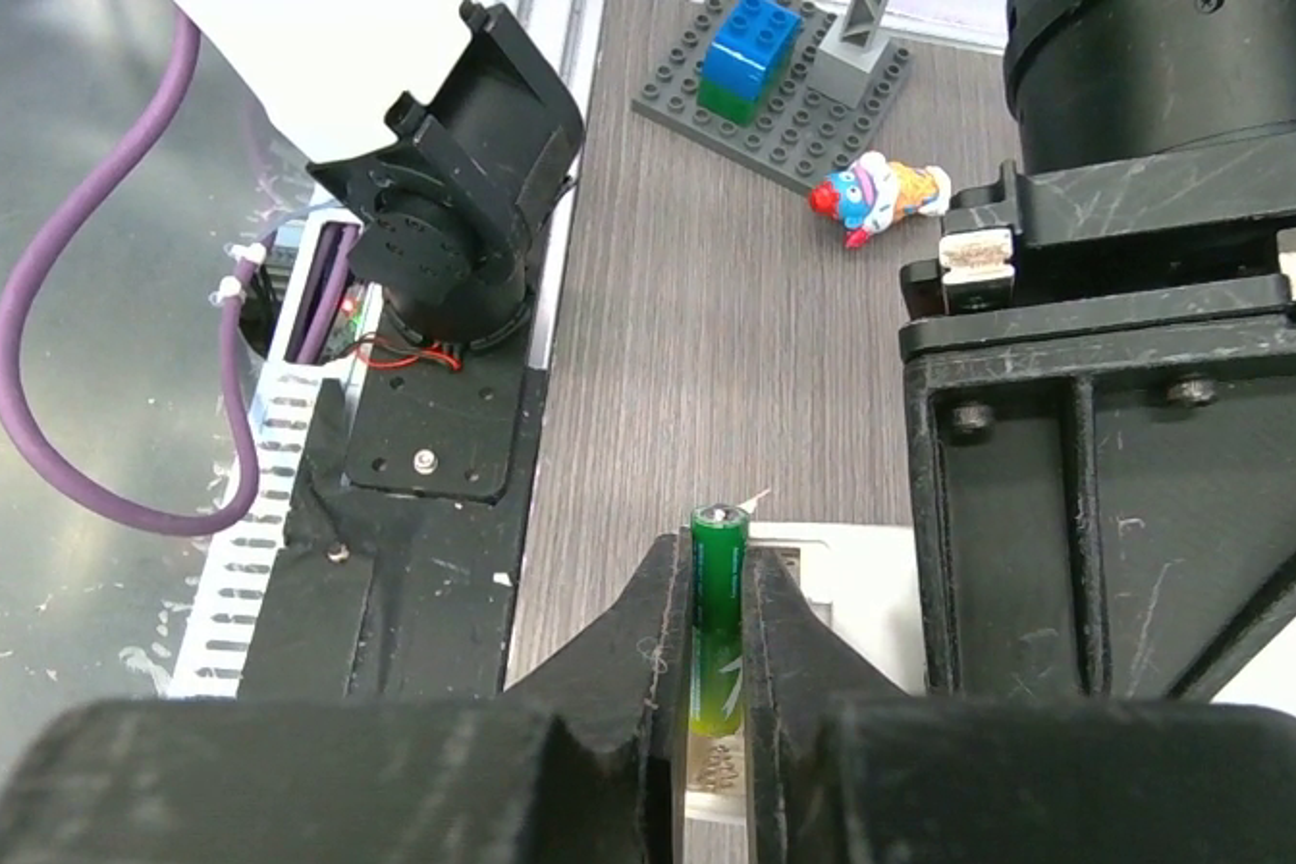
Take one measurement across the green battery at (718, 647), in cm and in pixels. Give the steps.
Physical size: about 3.9 cm
Edges: (718, 737), (720, 504)
Size in pixels = sqrt((720 - 718)^2 + (737 - 504)^2) = 233 px
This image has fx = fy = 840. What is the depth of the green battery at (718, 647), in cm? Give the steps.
Depth = focal length * physical size / size in pixels = 840 * 3.9 / 233 = 14.1 cm
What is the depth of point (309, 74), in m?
0.245
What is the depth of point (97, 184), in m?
0.240
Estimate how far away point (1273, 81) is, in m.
0.112
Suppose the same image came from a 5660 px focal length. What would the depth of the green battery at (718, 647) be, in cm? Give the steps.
Depth = focal length * physical size / size in pixels = 5660 * 3.9 / 233 = 94.7 cm
